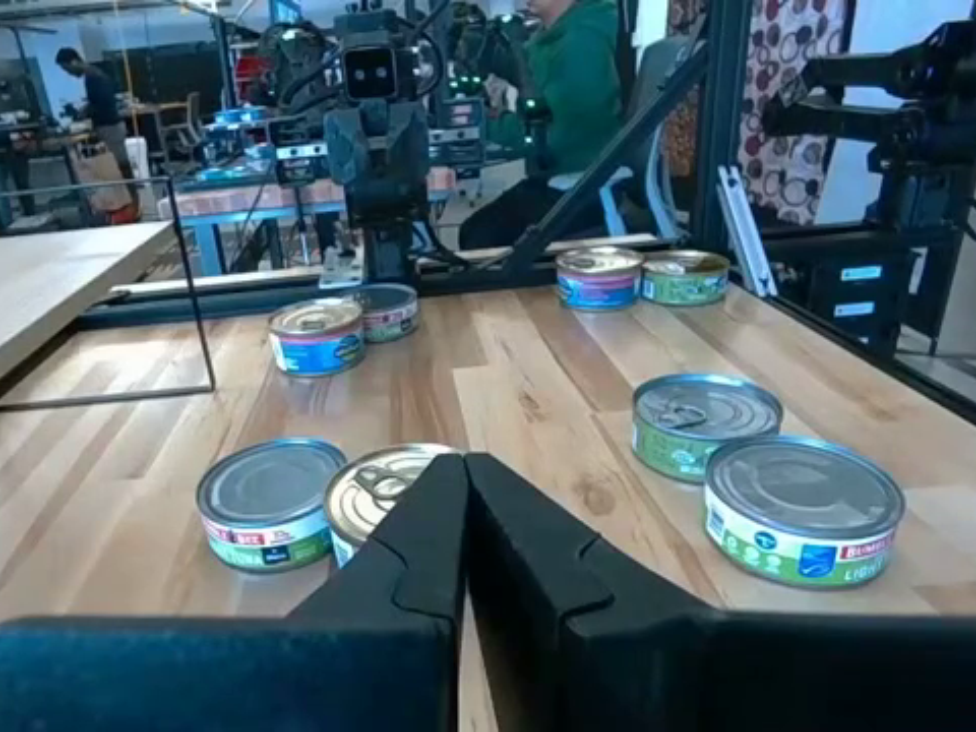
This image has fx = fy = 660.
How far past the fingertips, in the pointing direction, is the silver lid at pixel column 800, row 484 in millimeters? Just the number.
189
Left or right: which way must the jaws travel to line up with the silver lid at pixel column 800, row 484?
right
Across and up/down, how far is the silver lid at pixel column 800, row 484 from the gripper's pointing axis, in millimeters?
right: 182; down: 107
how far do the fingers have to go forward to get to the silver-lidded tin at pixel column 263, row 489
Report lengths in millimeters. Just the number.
227
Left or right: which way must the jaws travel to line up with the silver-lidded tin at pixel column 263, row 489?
left
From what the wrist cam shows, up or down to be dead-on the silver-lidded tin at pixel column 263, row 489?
down
